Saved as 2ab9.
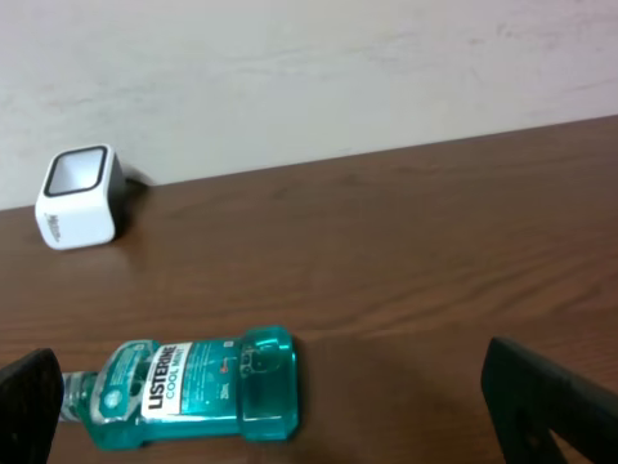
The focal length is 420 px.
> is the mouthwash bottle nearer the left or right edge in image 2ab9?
left
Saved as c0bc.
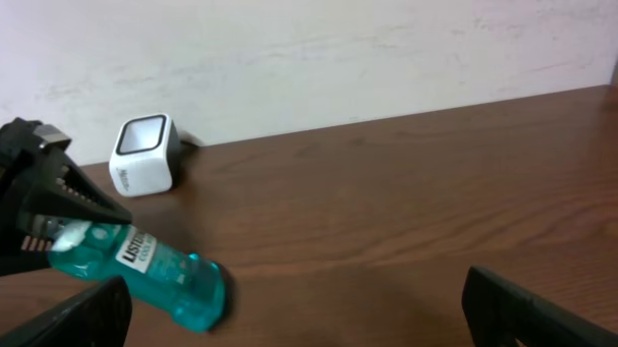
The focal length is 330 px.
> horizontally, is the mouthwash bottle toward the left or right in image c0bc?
left
